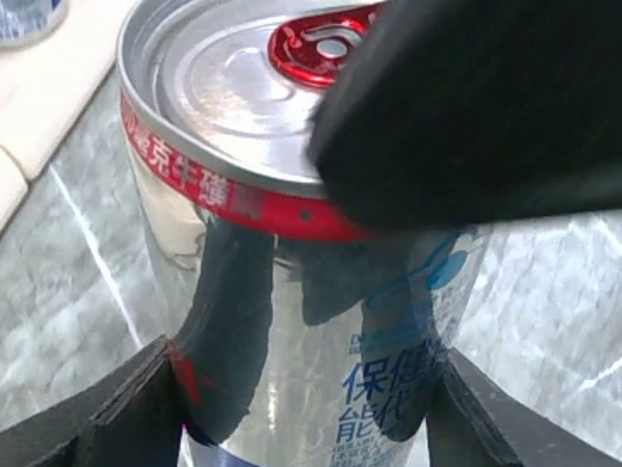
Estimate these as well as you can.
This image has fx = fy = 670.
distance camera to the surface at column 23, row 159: 28.4 cm
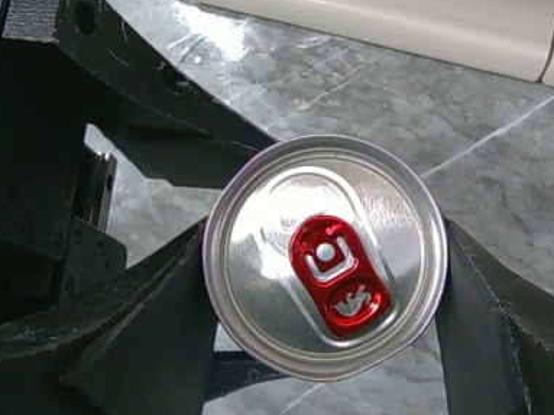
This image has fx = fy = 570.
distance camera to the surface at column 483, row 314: 8.6 cm
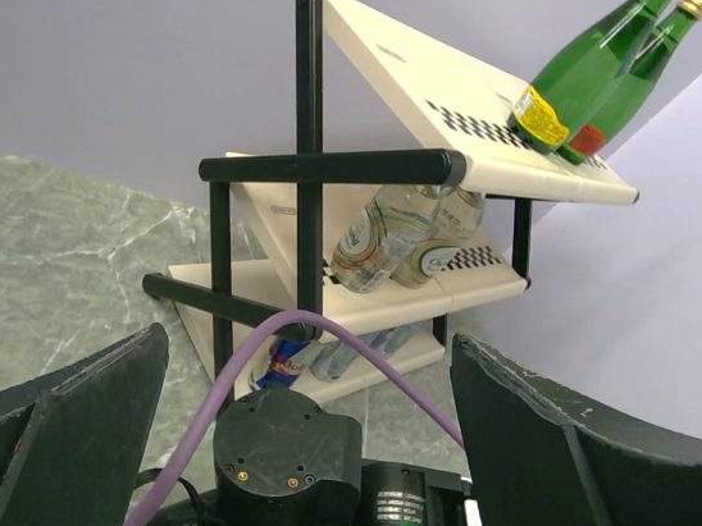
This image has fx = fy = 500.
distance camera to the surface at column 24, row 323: 54.1 cm
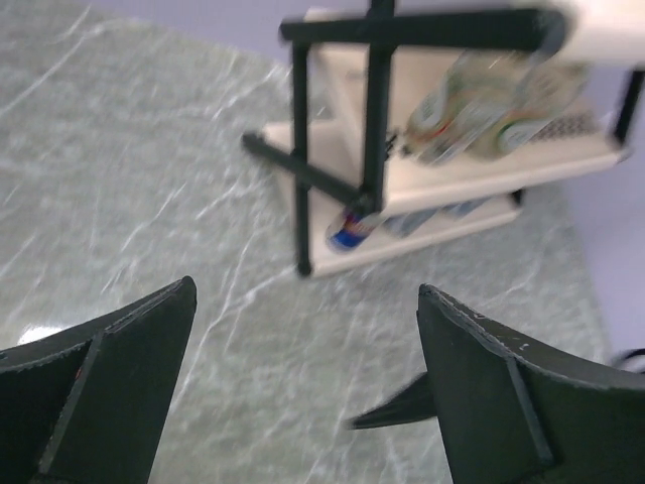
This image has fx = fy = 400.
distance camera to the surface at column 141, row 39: 62.0 cm
